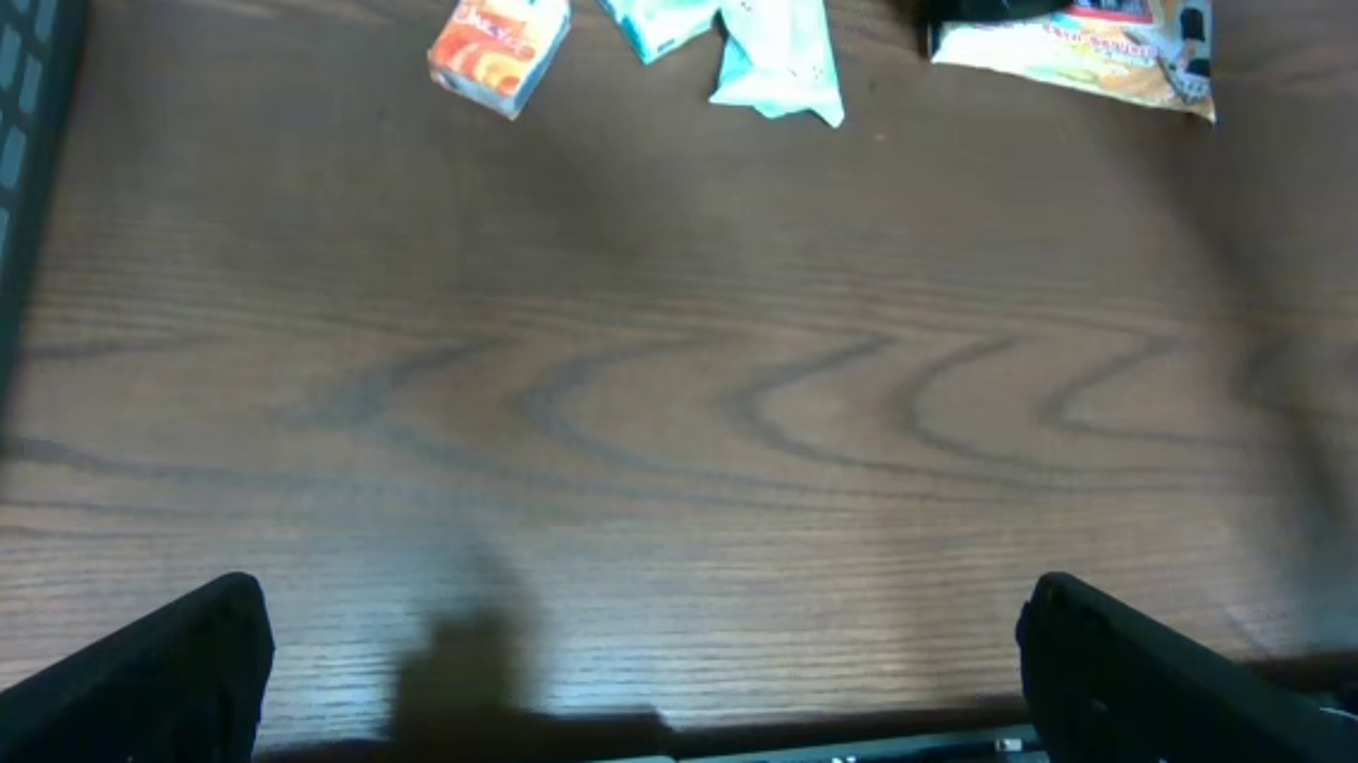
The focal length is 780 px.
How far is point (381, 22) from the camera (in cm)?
43.5
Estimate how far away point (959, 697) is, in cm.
41.6
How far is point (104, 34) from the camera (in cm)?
40.5
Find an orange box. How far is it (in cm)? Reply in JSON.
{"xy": [505, 29], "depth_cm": 41.8}
